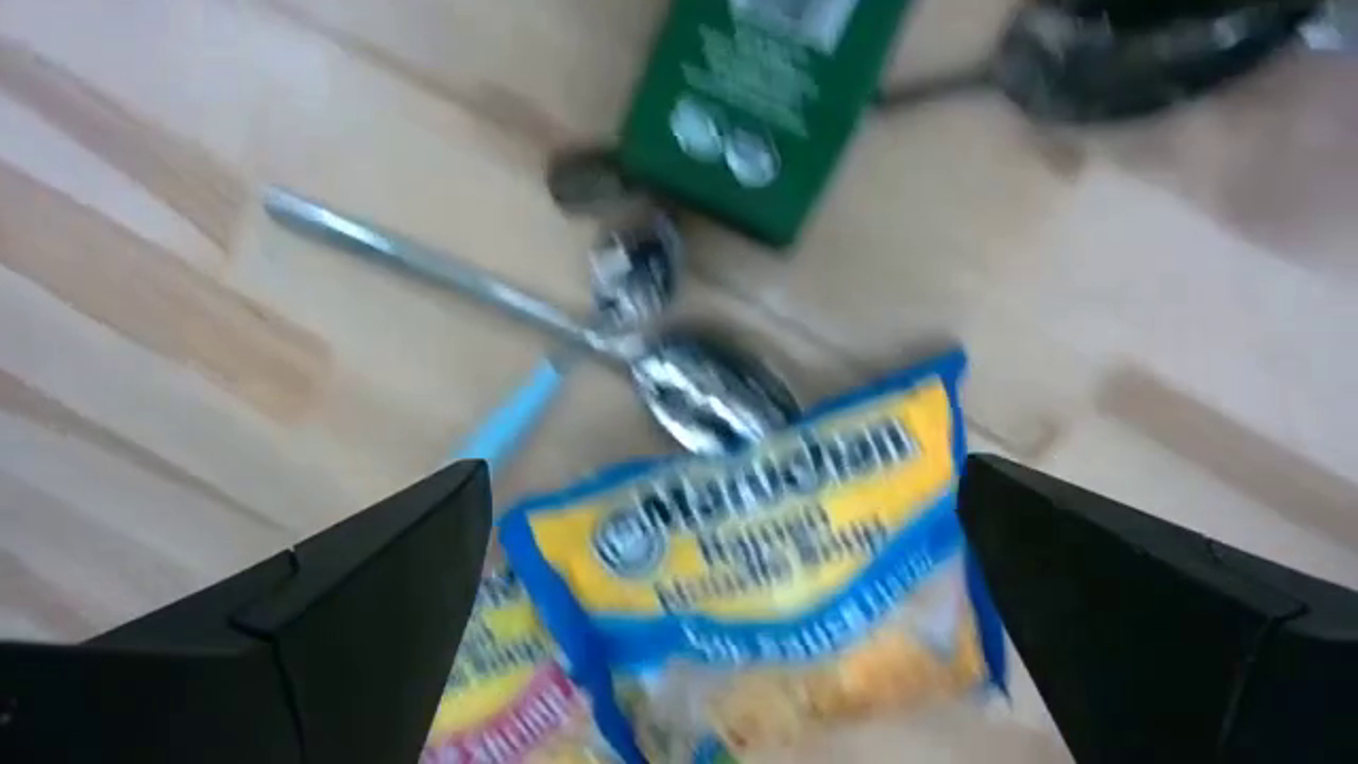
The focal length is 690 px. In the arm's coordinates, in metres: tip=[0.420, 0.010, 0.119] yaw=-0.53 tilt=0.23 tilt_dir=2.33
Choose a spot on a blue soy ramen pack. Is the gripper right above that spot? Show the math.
Blue soy ramen pack: at (752, 582)
Spot straight below the gripper: (792, 325)
Offset right in the image ≈ -0.005 m
Offset up in the image ≈ -0.064 m
Image right, in the arm's axes = (cos(yaw), sin(yaw)) = (cos(-0.53), sin(-0.53)) = (0.863, -0.506)
Image up, in the arm's axes = (-sin(yaw), cos(yaw)) = (0.506, 0.863)
Move = offset right * image right + offset up * image up = -0.005 * (0.863, -0.506) + (-0.064) * (0.506, 0.863) = (-0.037, -0.053) m
New position = tip + move = (0.420, 0.010) + (-0.037, -0.053) = (0.383, -0.043) m
Distance to move = sqrt((-0.037)^2 + (-0.053)^2) = 0.065 m
Lined up (within 0.02 m)? 0.065 >= 0.02, so no
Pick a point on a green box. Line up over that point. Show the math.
Green box: at (756, 88)
Spot straight below the gripper: (792, 325)
Offset right in the image ≈ -0.010 m
Offset up in the image ≈ 0.069 m
Image right, in the arm's axes = (cos(yaw), sin(yaw)) = (cos(-0.53), sin(-0.53)) = (0.863, -0.506)
Image up, in the arm's axes = (-sin(yaw), cos(yaw)) = (0.506, 0.863)
Move = offset right * image right + offset up * image up = -0.010 * (0.863, -0.506) + 0.069 * (0.506, 0.863) = (0.026, 0.065) m
New position = tip + move = (0.420, 0.010) + (0.026, 0.065) = (0.446, 0.075) m
Distance to move = sqrt(0.026^2 + 0.065^2) = 0.070 m
Lined up before moving (within 0.02 m)? 0.070 >= 0.02, so no
